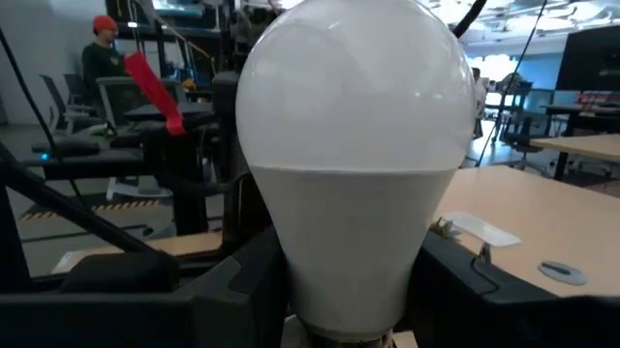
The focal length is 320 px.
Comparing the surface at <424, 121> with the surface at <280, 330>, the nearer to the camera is the surface at <424, 121>.
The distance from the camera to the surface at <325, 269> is 0.074 m.
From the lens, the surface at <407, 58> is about 0.060 m away.
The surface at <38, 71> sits 3.770 m from the camera.
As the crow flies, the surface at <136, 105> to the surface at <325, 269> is 1.790 m.
